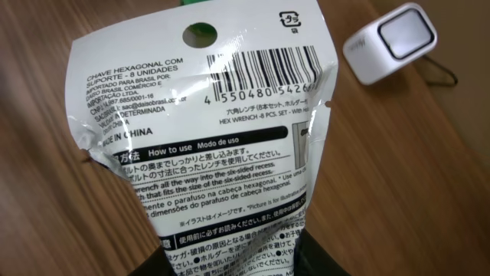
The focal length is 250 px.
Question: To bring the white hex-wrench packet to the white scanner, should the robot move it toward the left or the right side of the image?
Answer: right

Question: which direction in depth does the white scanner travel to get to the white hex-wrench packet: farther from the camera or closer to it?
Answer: closer

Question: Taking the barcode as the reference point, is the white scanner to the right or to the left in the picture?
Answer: right

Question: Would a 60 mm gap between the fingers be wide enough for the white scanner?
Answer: no

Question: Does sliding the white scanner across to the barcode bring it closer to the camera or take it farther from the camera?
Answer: closer

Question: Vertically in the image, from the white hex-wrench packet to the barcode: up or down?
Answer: up

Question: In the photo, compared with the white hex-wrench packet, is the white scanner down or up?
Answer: up

